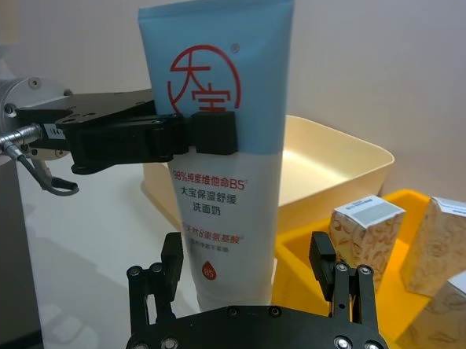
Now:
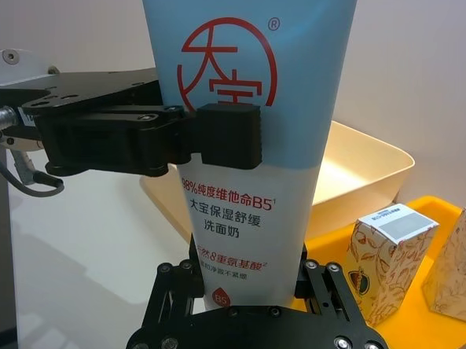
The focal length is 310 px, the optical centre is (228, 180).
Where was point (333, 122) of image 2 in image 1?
[320, 124]
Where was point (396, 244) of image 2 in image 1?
[365, 228]
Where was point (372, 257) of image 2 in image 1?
[347, 241]
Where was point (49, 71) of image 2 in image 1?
[64, 94]
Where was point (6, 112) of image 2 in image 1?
[34, 127]
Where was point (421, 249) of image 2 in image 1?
[391, 234]
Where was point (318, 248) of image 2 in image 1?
[301, 237]
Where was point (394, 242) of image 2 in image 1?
[363, 227]
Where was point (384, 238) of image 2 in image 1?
[356, 224]
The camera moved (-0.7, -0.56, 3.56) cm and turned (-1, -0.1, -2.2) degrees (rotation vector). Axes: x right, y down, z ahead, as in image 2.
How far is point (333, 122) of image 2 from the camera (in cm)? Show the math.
In image 1: (320, 124)
Lens distortion: small
Without the rotation = (320, 124) rotated by (1, 0.1, 2.2) degrees = (323, 122)
Shift in x = 323 - 333 = -10 px
Pixels from centre = 323 - 228 = 95 px
Depth = (focal length * move right - pixels from centre * move ahead) / shift = (310 * (-0.7) - 95 * 3.56) / (-10) = (-217 - 338.2) / (-10) = -555.2 / (-10) = 55.5 cm
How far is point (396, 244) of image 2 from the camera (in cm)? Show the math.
In image 1: (365, 228)
Lens distortion: small
Without the rotation = (365, 228) rotated by (1, 0.1, 2.2) degrees = (363, 228)
Shift in x = 363 - 396 = -33 px
Pixels from centre = 363 - 228 = 135 px
Depth = (focal length * move right - pixels from centre * move ahead) / shift = (310 * (-0.7) - 135 * 3.56) / (-33) = (-217 - 480.6) / (-33) = -697.6 / (-33) = 21.1 cm
